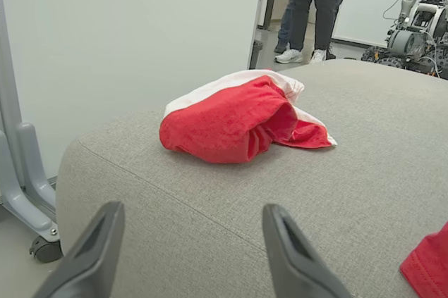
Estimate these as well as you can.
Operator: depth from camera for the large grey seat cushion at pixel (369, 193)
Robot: about 39 centimetres
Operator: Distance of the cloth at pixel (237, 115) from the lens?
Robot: about 38 centimetres
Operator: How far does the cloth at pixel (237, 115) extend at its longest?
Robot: about 16 centimetres
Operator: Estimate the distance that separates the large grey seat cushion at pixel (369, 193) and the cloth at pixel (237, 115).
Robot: about 17 centimetres
